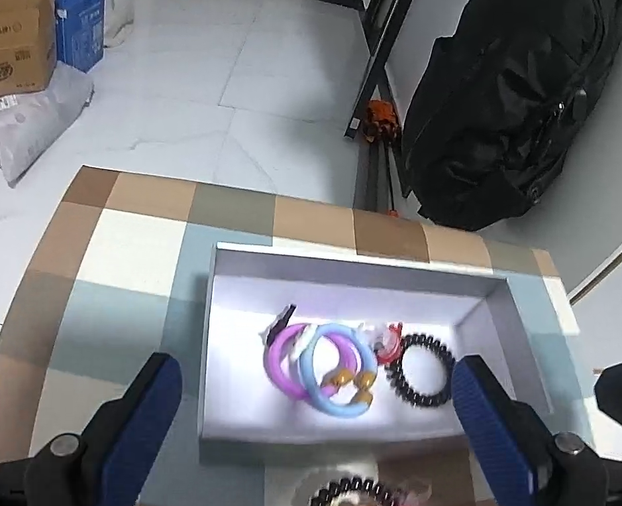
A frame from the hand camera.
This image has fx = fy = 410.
point column 269, row 66 depth (from camera)	1355 mm
point column 485, row 284 distance from viewpoint	244 mm
point column 75, row 45 vs point column 379, row 415 farther	point column 75, row 45
